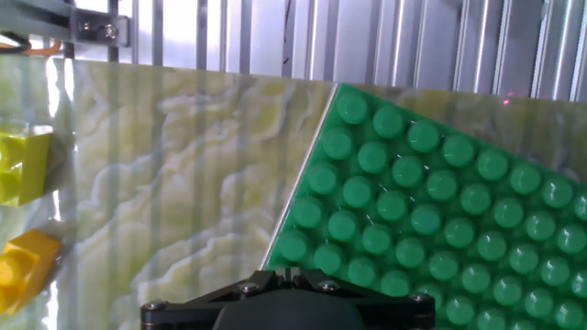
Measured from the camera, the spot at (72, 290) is 16.3in away.
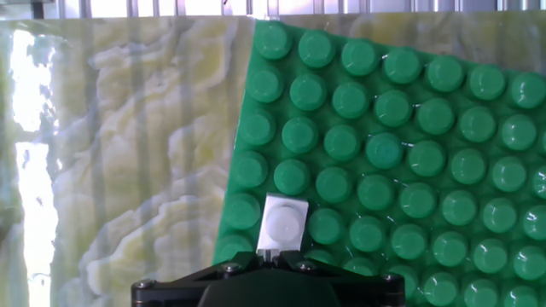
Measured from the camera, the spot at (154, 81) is 13.1in away.
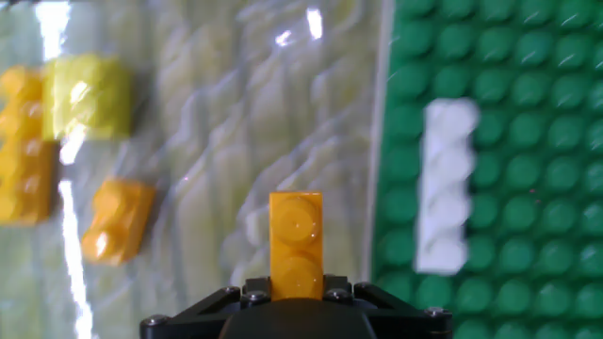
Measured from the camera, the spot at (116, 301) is 12.9in away.
